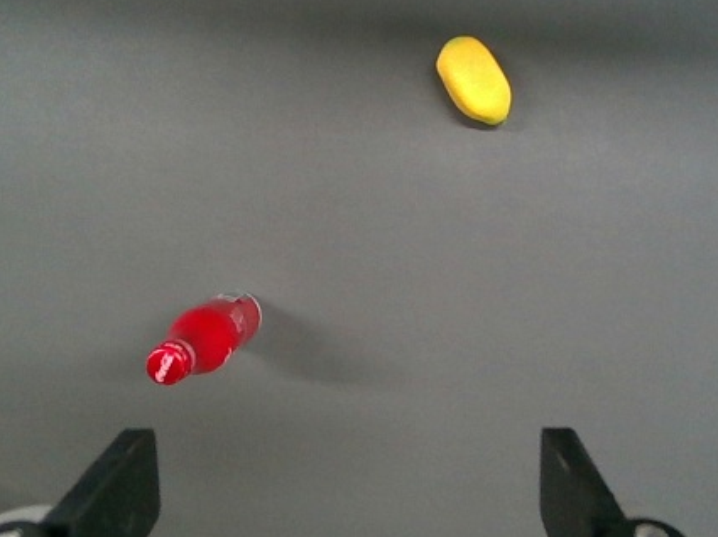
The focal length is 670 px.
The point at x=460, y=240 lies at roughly 631 mm from the camera.
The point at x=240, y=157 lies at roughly 631 mm from the camera.
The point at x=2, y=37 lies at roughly 630 mm from the camera.
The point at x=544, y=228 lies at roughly 624 mm from the camera.
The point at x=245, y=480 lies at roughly 683 mm from the camera.
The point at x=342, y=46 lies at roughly 610 mm from the camera.
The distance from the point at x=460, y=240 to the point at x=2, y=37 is 469 mm.
